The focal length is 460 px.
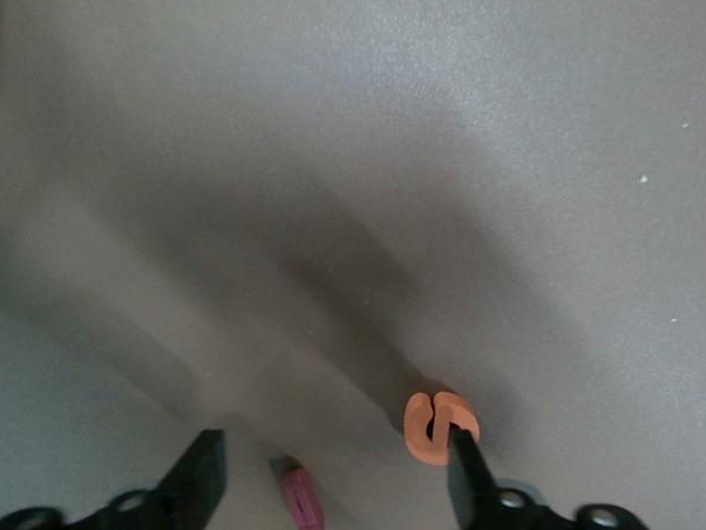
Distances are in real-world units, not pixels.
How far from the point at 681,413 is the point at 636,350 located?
1.23 inches

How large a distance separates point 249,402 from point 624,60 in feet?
0.521

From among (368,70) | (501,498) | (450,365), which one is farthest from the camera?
(450,365)

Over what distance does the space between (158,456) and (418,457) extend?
0.097 meters

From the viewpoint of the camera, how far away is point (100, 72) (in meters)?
0.134

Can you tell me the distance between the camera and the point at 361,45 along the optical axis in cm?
12.7

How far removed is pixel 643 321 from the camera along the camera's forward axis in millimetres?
144

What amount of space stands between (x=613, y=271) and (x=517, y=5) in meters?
0.083

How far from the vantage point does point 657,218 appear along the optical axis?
0.442 ft

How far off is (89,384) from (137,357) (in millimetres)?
23

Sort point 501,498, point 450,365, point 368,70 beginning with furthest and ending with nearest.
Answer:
point 450,365 → point 368,70 → point 501,498

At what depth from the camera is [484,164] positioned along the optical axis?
0.134 meters

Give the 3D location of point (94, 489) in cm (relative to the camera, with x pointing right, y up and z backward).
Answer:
(-10.1, -8.8, -17.7)

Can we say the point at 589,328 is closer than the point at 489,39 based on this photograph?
No

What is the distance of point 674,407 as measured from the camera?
15.2cm

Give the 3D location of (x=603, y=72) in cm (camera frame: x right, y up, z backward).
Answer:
(7.0, 5.4, -12.5)

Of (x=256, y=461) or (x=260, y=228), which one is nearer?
(x=260, y=228)

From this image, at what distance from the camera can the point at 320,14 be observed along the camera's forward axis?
126 millimetres

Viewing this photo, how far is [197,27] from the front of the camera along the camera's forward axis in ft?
0.423

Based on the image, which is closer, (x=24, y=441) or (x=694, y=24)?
(x=694, y=24)

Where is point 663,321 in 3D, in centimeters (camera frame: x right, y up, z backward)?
(10.1, -1.9, -14.4)

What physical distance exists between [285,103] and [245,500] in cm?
14.6

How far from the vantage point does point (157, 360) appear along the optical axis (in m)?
0.159
